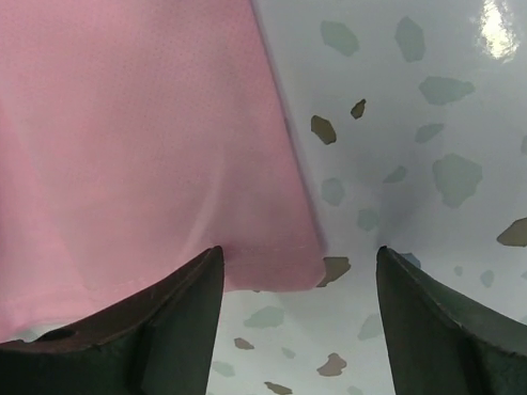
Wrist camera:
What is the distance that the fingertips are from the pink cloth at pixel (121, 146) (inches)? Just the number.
2.8

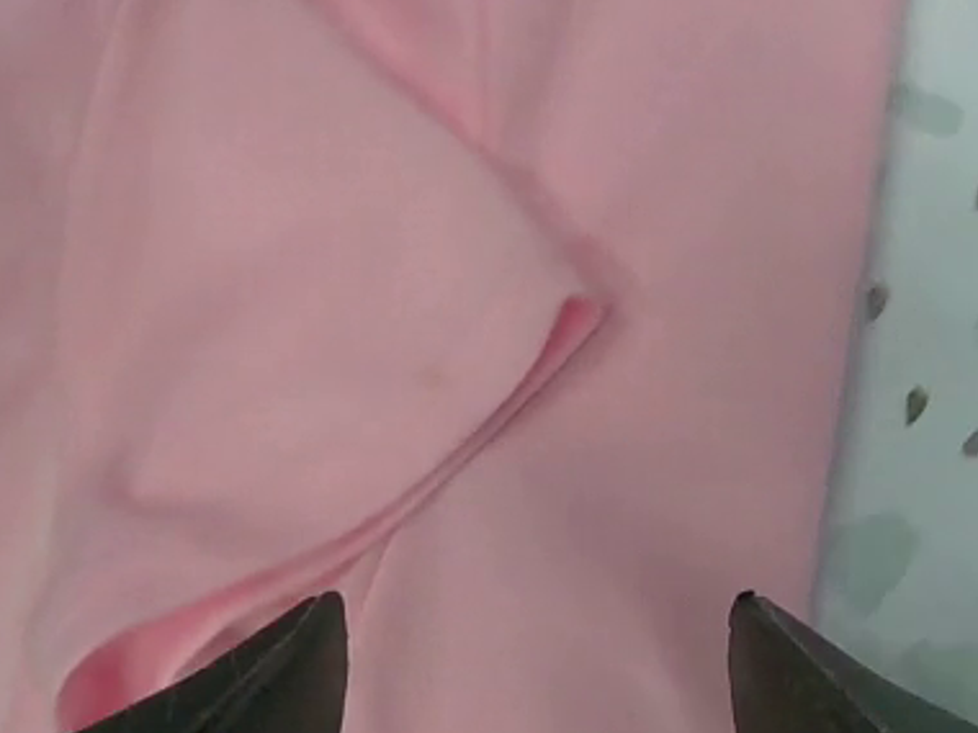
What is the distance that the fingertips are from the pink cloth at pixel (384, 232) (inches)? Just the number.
4.1

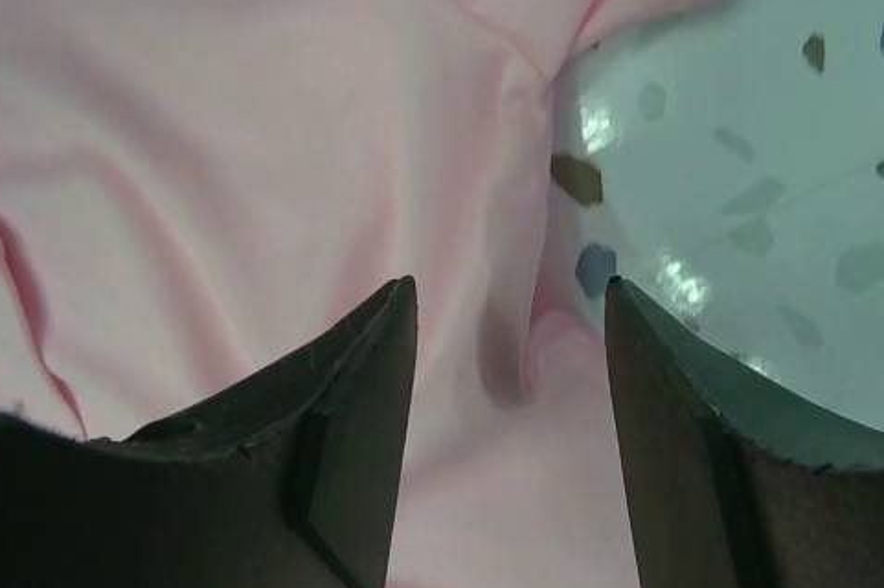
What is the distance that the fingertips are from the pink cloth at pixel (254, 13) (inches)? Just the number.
4.9

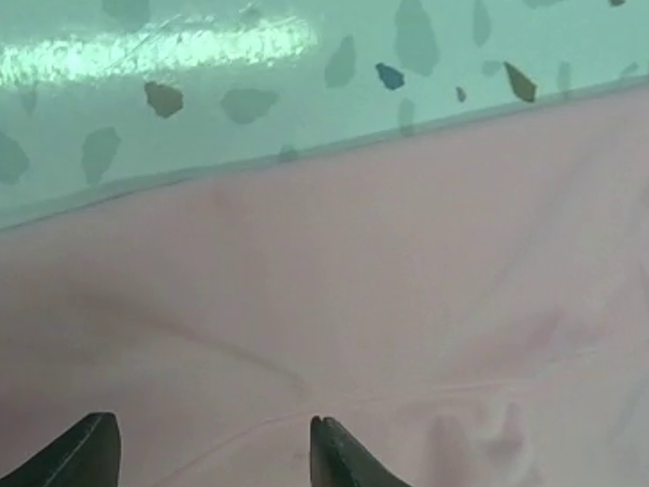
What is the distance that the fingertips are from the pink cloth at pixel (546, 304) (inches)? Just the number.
6.6

